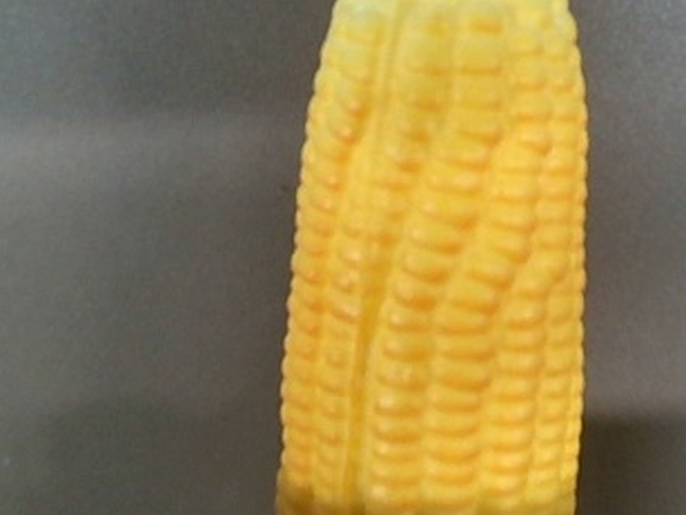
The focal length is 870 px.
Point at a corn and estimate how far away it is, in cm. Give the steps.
Position in the image: (433, 353)
Endpoints: (294, 250), (583, 263)
Span in the image = sqrt((583 - 294)**2 + (263 - 250)**2) = 289 px
Real span ~ 4.5 cm
Depth = focal length * real span / span in the image = 870 * 4.5 / 289 = 13.5 cm
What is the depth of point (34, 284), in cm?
16.8
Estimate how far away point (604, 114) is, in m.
0.156
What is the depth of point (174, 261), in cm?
16.6
